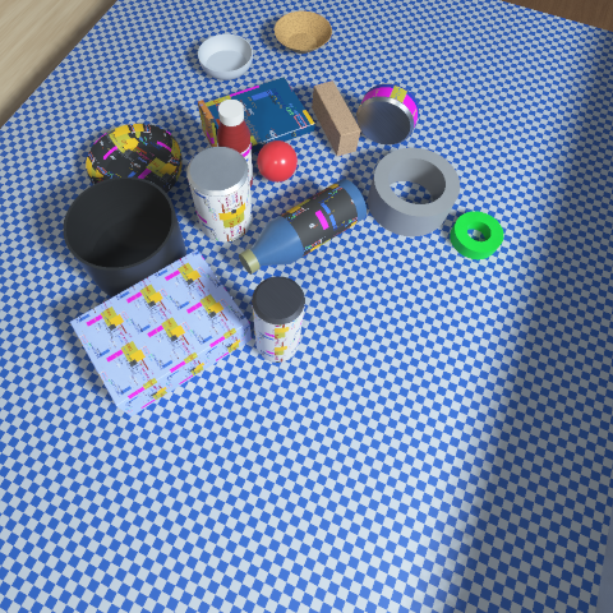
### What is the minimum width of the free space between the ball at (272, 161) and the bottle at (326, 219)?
0.053 metres.

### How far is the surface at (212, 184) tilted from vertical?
88 deg.

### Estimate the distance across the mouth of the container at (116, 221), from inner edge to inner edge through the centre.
0.124 metres.

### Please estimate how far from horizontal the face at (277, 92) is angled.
0 deg.

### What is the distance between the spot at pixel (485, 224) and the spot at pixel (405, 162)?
0.137 metres.

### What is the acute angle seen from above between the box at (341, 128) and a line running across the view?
69 deg.

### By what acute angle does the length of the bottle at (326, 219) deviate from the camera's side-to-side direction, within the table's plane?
37 deg.

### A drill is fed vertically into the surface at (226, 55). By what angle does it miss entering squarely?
3 deg.

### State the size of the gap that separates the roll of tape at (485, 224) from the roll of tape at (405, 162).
0.014 metres.

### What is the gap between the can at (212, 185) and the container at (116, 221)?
0.027 metres.

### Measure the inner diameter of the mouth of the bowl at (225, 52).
0.085 metres.

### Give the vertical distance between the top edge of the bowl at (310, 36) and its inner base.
0.023 metres.

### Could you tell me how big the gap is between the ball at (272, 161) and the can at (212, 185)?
0.043 metres.

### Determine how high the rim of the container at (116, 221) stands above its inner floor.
0.081 metres.

